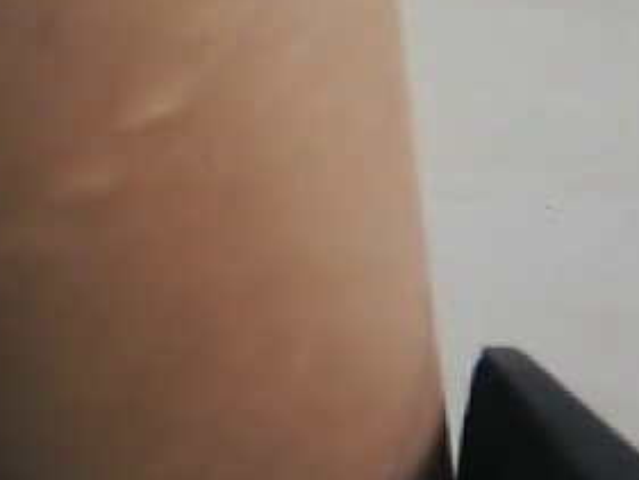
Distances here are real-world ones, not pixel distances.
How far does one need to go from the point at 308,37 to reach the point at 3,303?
2.7 centimetres

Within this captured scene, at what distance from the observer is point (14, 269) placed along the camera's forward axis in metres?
0.073

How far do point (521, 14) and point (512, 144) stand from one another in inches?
2.84

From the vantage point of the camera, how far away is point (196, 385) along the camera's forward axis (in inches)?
3.29

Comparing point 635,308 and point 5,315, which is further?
point 635,308

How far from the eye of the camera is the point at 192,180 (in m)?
0.074

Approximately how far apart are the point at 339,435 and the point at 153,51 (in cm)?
4.1

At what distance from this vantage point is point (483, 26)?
40.7 cm

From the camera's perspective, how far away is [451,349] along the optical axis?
304 mm

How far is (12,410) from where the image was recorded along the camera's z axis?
0.082 meters

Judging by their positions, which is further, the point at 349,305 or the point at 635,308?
the point at 635,308

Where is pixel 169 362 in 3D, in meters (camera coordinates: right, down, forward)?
(-0.011, 0.009, 0.081)

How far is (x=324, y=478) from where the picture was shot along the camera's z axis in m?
0.096

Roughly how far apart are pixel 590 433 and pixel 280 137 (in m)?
0.043

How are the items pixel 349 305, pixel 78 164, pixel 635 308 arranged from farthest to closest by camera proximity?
pixel 635 308
pixel 349 305
pixel 78 164

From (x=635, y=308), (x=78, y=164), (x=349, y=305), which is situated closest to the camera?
(x=78, y=164)

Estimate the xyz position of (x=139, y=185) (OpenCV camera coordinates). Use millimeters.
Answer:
(-12, -3, 72)

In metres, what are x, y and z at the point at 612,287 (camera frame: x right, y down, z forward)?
(0.077, 0.012, 0.308)

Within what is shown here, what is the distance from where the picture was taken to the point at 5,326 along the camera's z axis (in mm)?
76

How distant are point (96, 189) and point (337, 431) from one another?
0.034 metres

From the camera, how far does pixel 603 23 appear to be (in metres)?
0.392
